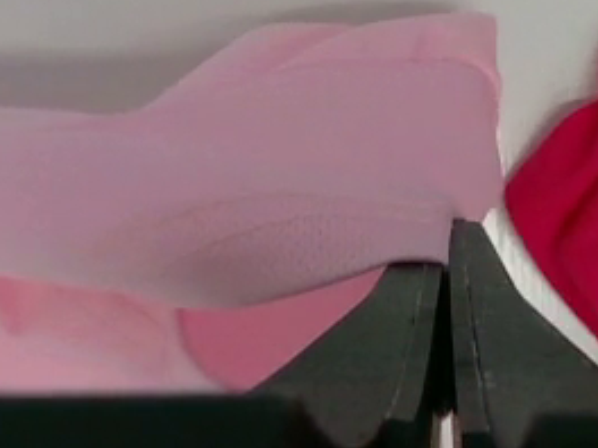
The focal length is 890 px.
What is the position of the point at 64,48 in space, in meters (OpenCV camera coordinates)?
(-0.085, -0.065, 0.339)

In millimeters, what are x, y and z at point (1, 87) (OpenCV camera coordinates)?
(-107, -51, 341)

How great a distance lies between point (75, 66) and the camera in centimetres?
33.9

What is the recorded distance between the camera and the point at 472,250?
0.421 feet

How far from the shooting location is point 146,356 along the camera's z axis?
33.0cm

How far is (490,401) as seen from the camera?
0.251ft

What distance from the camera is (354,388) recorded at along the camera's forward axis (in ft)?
0.27

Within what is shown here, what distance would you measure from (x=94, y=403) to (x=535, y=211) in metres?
0.30

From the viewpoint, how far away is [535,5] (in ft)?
1.08

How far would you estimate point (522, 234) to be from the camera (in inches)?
12.86

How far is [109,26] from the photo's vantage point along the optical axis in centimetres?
33.7

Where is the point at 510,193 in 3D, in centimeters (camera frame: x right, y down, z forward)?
(8.0, -1.1, 33.0)

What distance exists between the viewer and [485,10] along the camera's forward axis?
1.076 feet
